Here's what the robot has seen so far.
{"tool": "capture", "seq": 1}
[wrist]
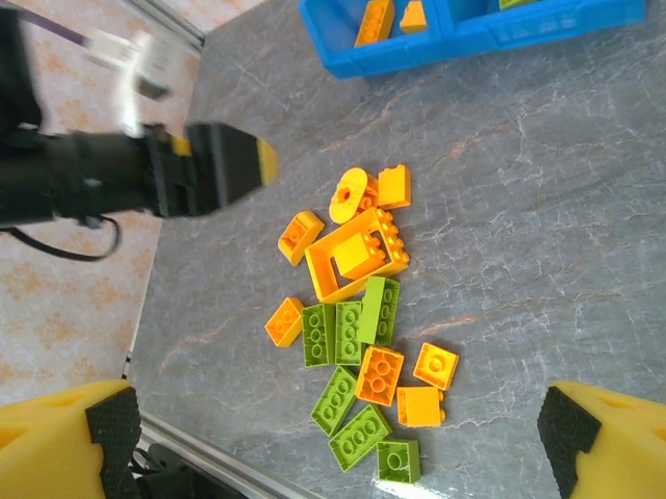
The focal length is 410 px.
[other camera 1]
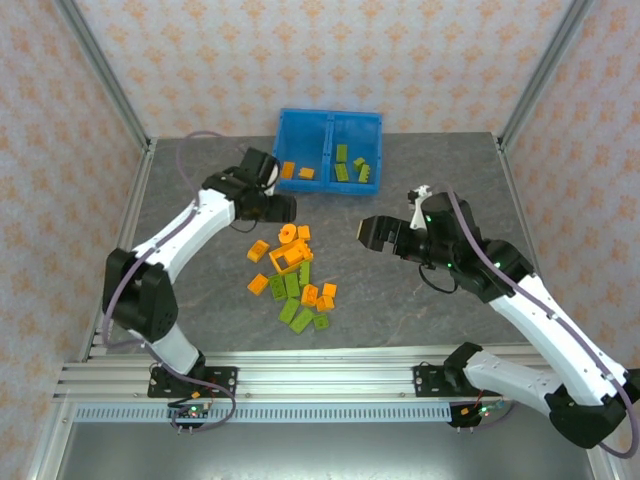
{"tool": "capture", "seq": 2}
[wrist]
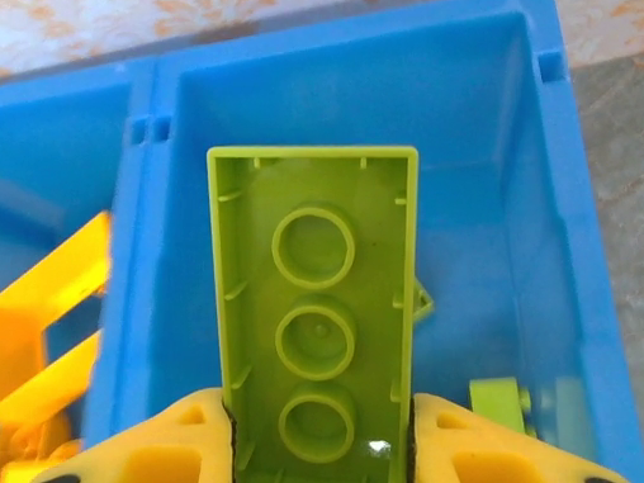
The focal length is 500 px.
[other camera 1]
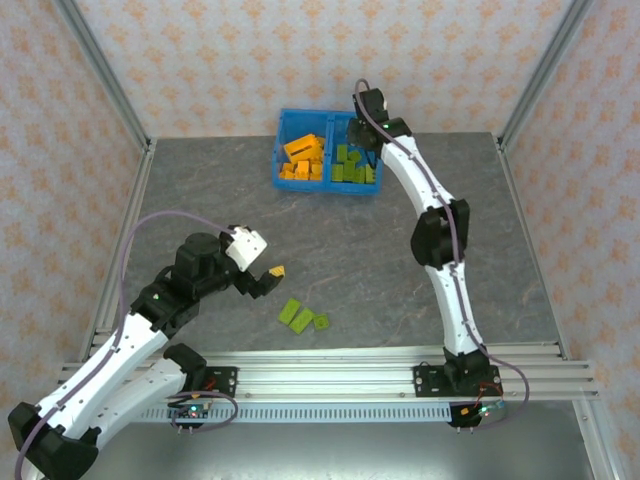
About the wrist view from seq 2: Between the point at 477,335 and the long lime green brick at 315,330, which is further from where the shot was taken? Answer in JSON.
{"result": "point at 477,335"}
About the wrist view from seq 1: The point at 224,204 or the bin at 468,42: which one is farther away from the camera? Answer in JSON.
{"result": "bin at 468,42"}
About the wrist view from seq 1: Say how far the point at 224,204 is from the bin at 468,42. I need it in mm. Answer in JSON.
{"result_mm": 277}
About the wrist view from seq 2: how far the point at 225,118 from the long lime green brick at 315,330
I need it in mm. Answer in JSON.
{"result_mm": 157}
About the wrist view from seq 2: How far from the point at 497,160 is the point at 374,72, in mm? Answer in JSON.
{"result_mm": 94}
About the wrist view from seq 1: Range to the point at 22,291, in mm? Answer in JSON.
{"result_mm": 638}
